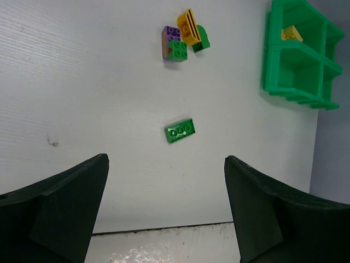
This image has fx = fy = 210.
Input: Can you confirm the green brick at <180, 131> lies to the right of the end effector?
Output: Yes.
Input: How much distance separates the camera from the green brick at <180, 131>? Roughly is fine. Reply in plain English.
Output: 42cm or so.
